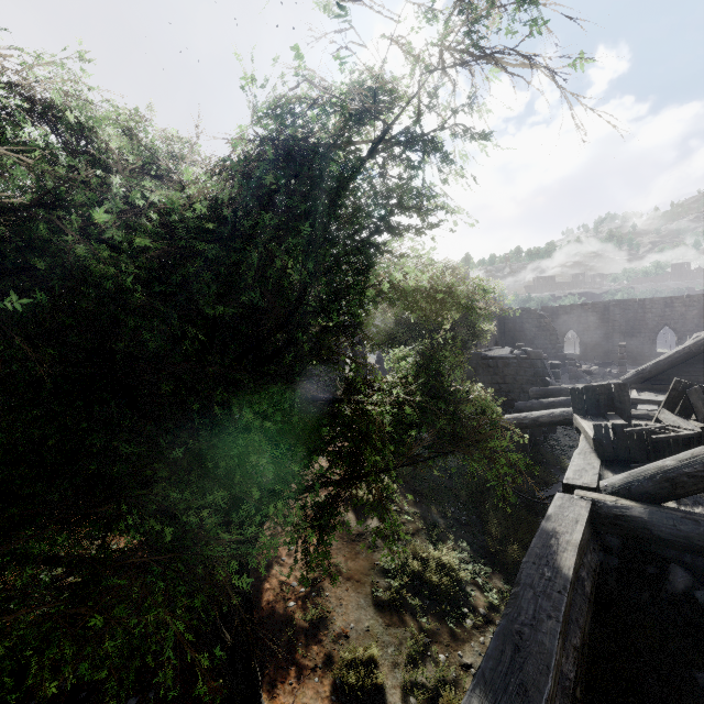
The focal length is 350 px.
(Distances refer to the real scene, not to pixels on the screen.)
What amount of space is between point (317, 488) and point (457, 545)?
6020 mm

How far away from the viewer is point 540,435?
44.0ft

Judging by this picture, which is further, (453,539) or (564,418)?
(564,418)

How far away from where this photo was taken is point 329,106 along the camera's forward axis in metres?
1.63

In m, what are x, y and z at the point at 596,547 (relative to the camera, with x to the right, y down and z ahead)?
(2.95, 2.35, 4.24)

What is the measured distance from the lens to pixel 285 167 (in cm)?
188

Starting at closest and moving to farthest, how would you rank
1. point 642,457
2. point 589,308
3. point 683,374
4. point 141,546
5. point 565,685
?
point 141,546, point 565,685, point 642,457, point 683,374, point 589,308

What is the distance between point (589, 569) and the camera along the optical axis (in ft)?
12.5

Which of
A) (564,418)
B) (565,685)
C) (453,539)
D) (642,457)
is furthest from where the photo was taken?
(564,418)

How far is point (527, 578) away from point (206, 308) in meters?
3.40

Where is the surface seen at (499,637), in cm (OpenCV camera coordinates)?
(105, 203, 250)

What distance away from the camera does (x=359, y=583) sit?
21.7 feet

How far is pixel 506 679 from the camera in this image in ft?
7.30

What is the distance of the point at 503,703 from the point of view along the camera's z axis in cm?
210

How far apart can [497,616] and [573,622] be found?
4114 mm

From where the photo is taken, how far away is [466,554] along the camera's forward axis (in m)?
7.54

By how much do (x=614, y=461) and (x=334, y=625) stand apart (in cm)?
531

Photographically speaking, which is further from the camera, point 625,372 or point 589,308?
point 589,308

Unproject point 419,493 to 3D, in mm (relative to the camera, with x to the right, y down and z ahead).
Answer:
(1806, 3774, 9398)

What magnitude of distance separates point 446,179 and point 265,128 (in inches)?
41.2

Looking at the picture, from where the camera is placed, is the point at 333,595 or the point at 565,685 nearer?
the point at 565,685

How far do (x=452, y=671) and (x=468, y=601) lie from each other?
1.36 meters

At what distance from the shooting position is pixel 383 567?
702cm
